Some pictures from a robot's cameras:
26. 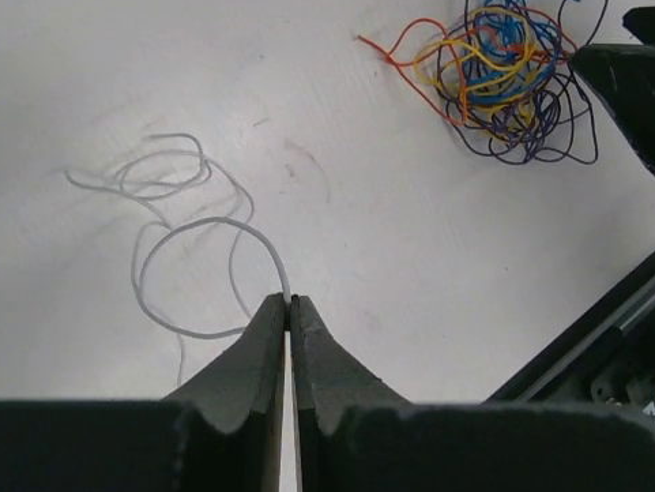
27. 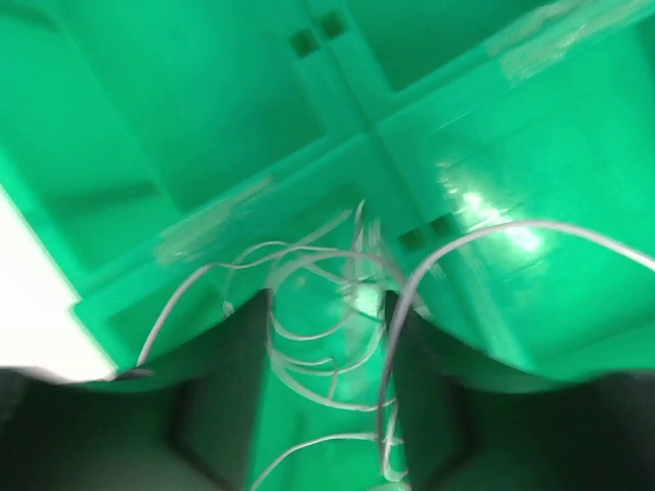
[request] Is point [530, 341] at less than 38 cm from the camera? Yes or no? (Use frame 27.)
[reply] yes
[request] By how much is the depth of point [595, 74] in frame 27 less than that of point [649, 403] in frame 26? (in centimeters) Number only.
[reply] 33.9
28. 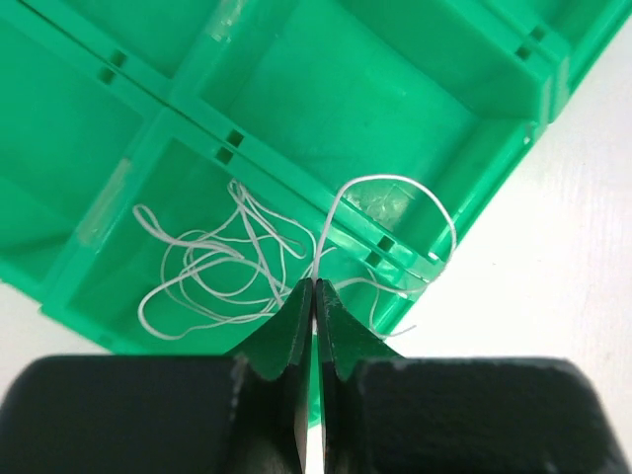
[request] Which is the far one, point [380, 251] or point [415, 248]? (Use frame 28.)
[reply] point [415, 248]
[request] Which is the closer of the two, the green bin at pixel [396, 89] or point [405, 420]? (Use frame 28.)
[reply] point [405, 420]
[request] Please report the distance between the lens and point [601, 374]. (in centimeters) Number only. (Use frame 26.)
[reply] 46.9
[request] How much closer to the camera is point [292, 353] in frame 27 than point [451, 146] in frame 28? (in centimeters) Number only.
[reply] 3.6
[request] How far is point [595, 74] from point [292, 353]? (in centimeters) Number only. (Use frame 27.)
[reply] 19.1
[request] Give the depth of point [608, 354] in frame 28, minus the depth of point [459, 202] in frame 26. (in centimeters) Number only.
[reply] -9.2
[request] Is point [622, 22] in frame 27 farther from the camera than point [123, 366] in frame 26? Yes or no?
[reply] no
